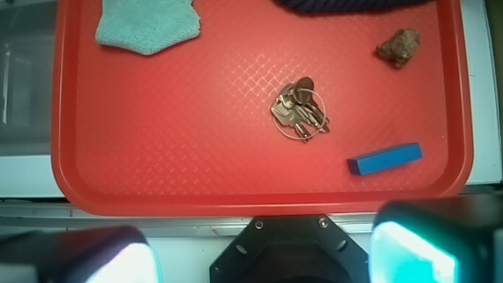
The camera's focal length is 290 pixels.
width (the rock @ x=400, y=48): 3.8 centimetres.
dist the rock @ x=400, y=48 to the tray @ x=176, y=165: 24.3 centimetres.
